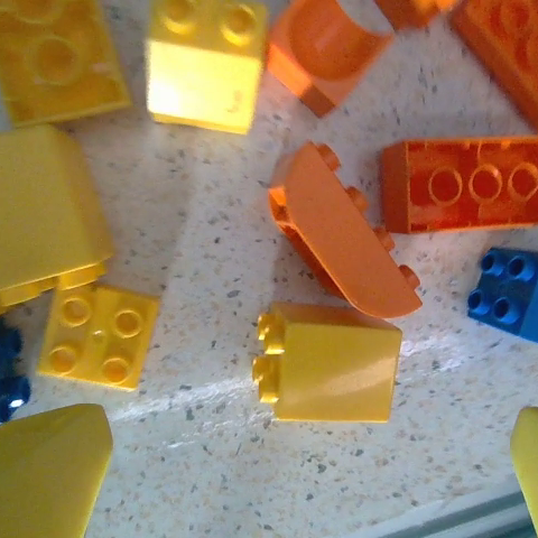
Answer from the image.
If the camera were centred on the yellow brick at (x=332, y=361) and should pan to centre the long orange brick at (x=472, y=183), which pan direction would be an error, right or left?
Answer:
Left
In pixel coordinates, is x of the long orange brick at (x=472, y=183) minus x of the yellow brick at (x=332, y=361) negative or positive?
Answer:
Positive
